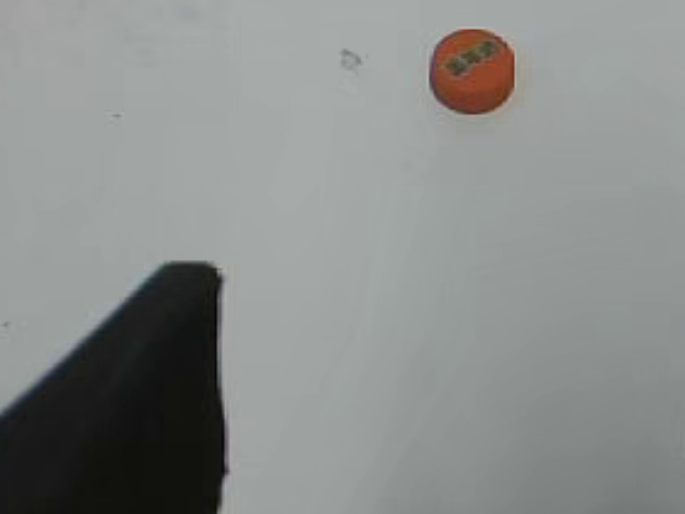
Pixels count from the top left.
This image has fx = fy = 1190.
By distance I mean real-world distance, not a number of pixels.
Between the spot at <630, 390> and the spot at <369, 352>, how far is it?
3 in
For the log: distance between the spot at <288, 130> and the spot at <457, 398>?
4 in
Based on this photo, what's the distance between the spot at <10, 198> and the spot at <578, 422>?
7 in
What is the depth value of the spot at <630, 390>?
14 in
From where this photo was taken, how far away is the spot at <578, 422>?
14 in
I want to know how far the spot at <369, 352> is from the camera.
14 in
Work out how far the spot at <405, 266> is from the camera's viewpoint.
15 in
